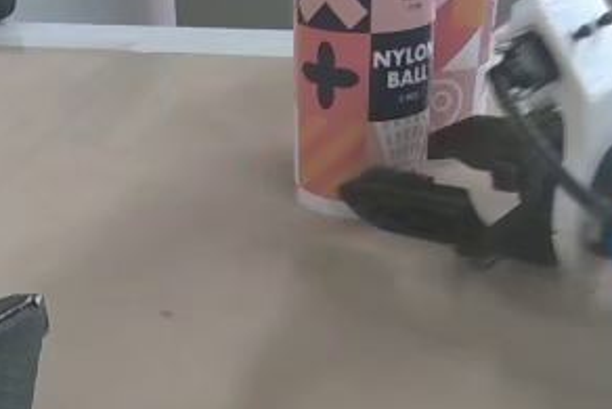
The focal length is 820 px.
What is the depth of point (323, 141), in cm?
42.4
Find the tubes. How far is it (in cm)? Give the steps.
Position in the image: (369, 22)
Endpoints: (294, 49), (432, 49)
Apparent size = 432 - 294 = 138 px
Real size ≈ 7.0 cm
Distance = focal length * real size / apparent size = 820 * 7.0 / 138 = 41.6 cm
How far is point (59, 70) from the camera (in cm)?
68.8
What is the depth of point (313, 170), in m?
0.434
